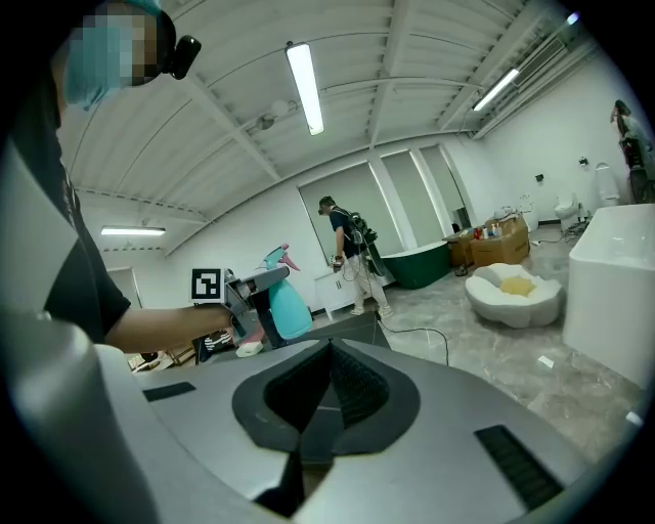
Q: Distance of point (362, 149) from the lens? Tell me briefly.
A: Maybe 9.2 ft.
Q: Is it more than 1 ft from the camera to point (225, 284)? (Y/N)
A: N
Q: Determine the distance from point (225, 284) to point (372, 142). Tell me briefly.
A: Looks like 11.1 ft.
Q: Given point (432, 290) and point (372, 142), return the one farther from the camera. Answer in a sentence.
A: Point (372, 142) is farther.
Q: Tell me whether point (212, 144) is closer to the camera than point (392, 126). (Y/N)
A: Y
